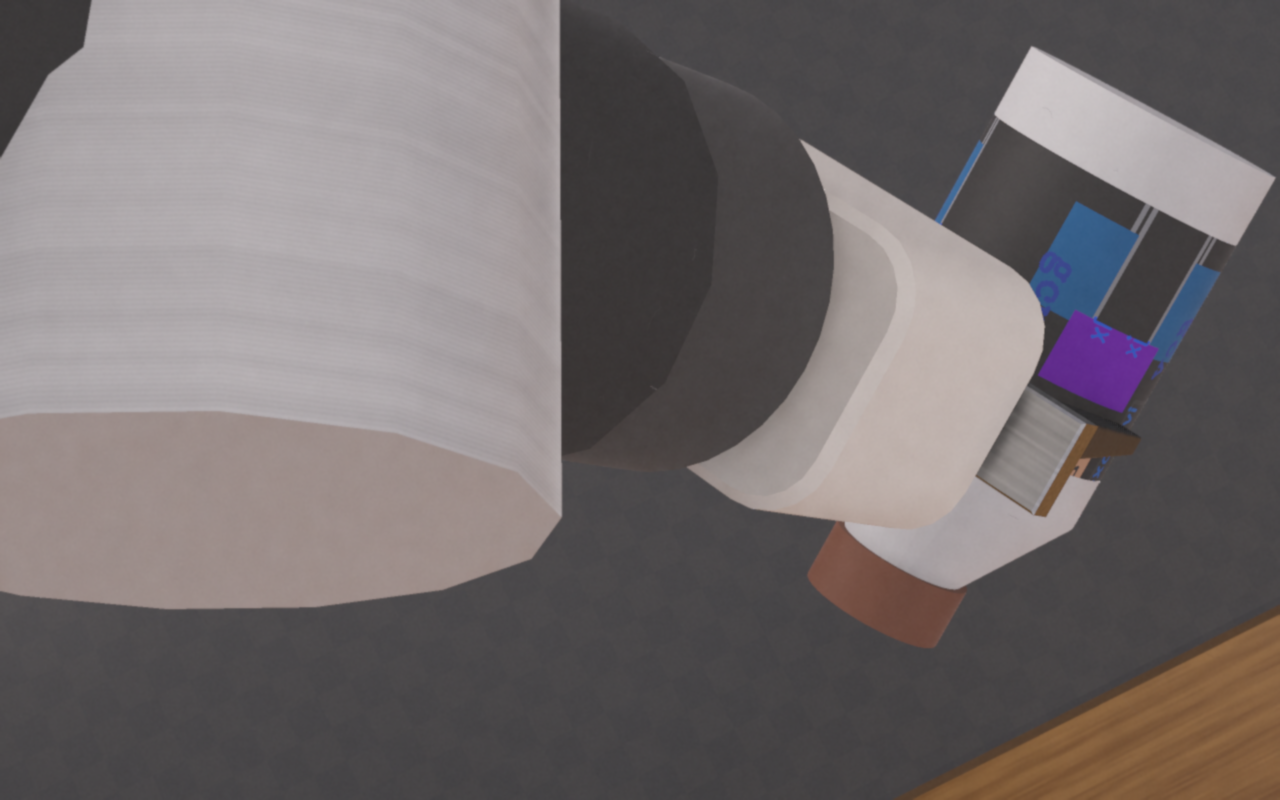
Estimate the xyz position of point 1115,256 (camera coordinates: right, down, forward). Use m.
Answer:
(0.090, -0.027, 0.523)

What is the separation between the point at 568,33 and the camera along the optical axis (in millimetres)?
378

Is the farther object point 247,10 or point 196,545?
point 196,545

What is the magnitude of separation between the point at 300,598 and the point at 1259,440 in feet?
1.72

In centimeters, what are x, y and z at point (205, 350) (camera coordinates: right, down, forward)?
(-4.7, -0.5, 30.0)

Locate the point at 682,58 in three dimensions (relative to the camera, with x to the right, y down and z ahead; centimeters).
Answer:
(1.4, -10.9, 88.3)

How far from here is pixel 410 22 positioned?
323 millimetres

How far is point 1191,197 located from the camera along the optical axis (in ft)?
1.71

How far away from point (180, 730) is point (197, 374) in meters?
0.53

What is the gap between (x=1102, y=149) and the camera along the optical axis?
520 millimetres

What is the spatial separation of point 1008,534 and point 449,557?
206 mm

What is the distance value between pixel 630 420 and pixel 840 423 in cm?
3.9

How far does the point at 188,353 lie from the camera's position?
0.985 feet

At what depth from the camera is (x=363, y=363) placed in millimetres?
307

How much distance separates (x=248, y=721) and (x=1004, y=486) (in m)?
0.40

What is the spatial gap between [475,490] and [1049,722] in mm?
523

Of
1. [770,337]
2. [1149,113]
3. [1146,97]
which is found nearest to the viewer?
[770,337]

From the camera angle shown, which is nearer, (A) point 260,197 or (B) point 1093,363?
(A) point 260,197

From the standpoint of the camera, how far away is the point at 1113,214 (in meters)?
0.52

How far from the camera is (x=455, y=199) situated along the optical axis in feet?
1.06

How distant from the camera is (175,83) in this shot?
12.20 inches

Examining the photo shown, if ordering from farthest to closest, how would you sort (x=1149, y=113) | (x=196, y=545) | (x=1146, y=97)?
(x=1146, y=97), (x=1149, y=113), (x=196, y=545)
